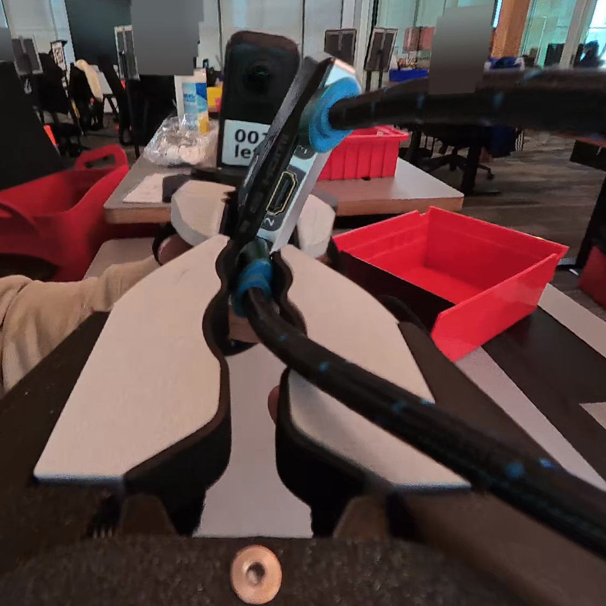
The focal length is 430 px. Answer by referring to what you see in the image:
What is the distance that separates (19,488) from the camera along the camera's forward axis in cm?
5.9

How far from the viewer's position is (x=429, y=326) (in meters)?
0.549

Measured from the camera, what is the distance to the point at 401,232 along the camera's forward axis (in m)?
0.705

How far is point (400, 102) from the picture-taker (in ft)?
0.250

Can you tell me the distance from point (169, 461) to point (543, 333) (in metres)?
0.642

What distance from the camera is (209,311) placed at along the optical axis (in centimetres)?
9.5

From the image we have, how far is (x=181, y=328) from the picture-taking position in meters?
0.089

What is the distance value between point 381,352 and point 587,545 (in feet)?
0.137

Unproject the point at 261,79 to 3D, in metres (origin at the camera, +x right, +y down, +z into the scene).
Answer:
(-0.026, -0.136, 0.250)

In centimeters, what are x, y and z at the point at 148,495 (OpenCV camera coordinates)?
(-2.3, 2.8, 6.4)

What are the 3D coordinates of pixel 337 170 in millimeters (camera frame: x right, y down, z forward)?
(76, -322, 1025)

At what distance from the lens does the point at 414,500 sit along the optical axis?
0.216ft

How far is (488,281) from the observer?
0.695m

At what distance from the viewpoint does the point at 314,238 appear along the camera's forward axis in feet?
0.562
